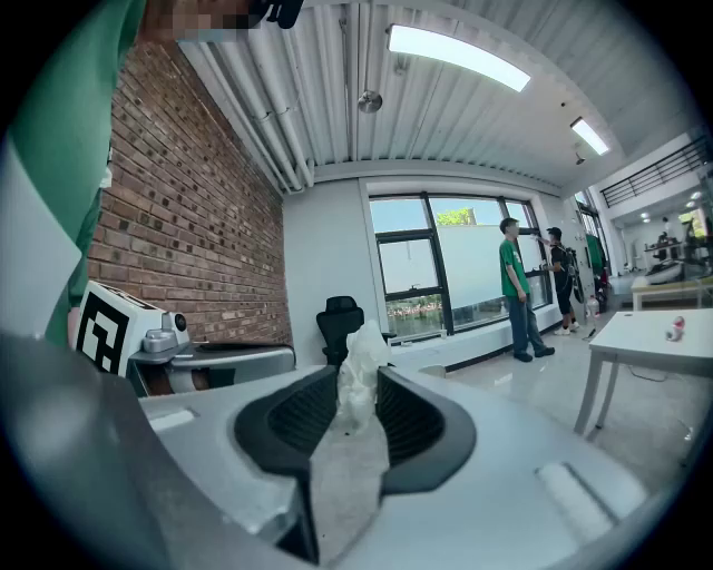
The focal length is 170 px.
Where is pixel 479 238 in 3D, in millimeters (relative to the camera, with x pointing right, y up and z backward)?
(1955, 741, -2315)

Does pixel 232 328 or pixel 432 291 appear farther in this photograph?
pixel 432 291

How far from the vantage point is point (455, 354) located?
1.84m

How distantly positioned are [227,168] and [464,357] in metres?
3.05

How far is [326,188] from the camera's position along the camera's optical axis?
79.05 inches

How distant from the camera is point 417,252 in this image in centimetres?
225.8

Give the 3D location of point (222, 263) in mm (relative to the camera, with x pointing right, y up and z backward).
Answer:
(-844, 133, -870)

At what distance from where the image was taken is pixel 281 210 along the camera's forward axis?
190.0 cm

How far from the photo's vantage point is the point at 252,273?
1.20m

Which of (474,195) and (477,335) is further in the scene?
(474,195)

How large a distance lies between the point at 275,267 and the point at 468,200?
122.69 inches

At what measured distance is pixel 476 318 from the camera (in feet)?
7.29

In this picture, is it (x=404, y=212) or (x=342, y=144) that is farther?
(x=404, y=212)

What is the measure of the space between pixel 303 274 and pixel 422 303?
160.9 centimetres

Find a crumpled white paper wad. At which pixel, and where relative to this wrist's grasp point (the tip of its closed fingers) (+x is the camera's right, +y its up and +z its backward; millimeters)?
[358, 374], offset (7, -5, 7)

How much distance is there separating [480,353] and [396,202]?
2.45 m

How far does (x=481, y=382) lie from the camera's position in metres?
1.41

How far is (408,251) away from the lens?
225.6 cm
